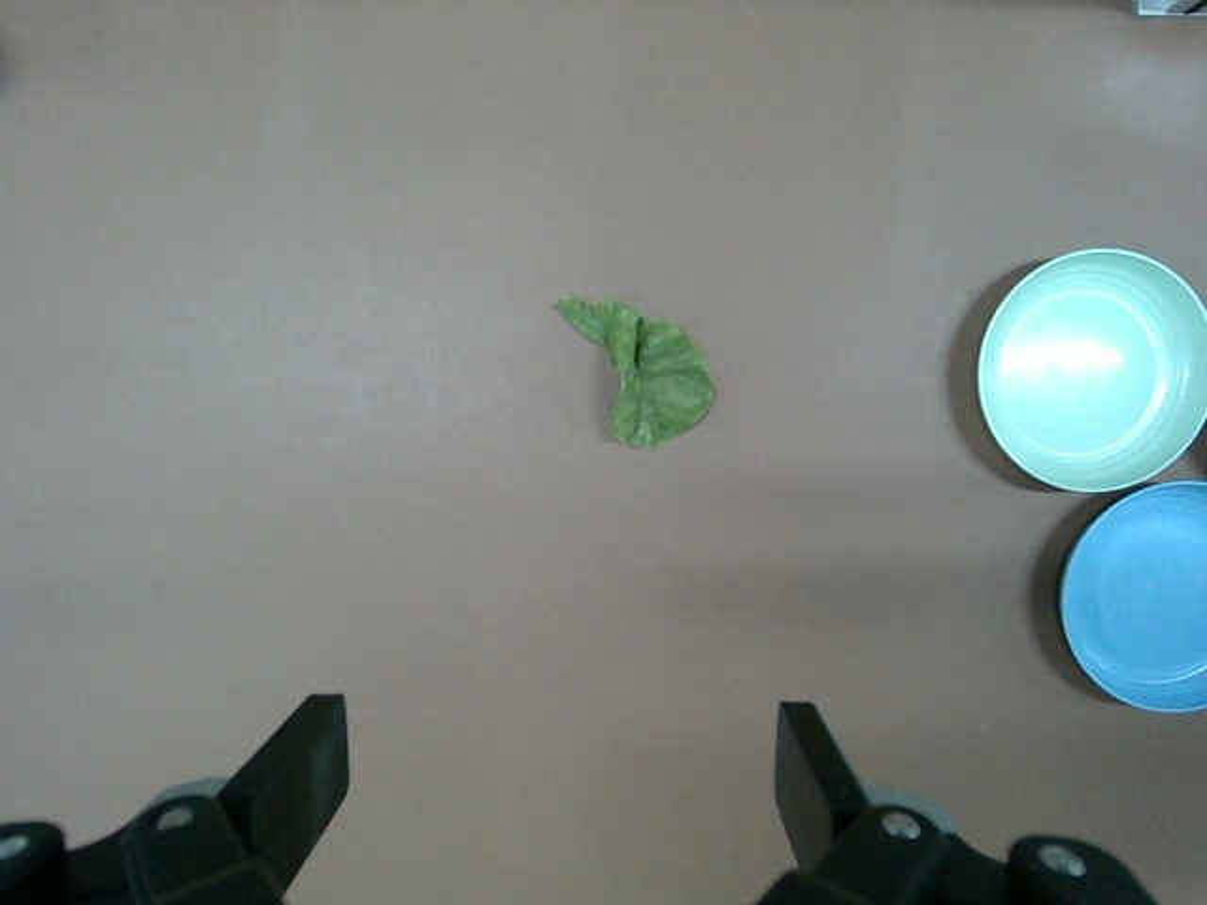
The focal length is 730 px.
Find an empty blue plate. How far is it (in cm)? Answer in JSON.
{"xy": [1141, 594], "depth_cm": 63.1}
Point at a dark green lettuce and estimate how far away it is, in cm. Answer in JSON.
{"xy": [651, 374], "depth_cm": 60.6}
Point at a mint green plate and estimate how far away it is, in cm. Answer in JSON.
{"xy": [1094, 368], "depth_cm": 61.5}
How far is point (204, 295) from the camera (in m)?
0.60
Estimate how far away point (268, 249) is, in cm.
60.1
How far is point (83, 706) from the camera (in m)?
0.62
